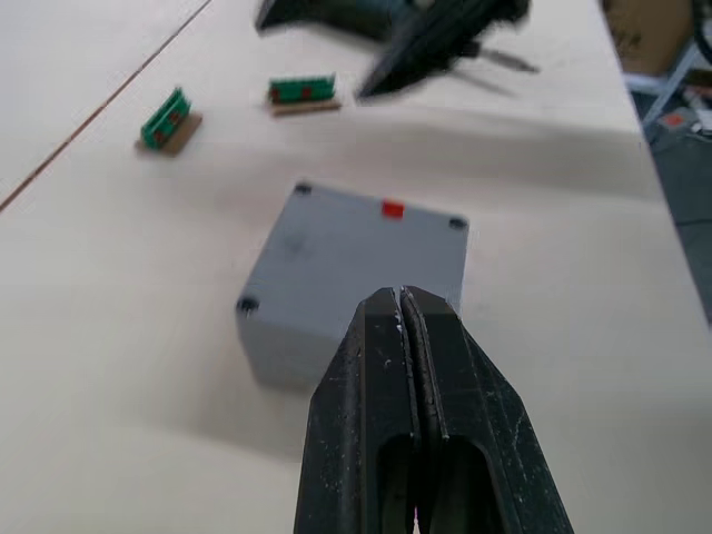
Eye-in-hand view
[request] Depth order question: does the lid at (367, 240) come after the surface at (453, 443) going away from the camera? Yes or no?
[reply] Yes
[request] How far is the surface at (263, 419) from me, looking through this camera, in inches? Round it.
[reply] That's 7 inches.
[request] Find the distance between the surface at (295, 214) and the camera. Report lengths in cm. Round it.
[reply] Around 18 centimeters.
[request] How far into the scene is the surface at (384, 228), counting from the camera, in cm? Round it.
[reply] Close to 17 centimeters.
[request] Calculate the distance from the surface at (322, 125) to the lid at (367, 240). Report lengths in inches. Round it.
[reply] I get 6 inches.
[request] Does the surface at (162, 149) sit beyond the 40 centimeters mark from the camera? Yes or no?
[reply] No
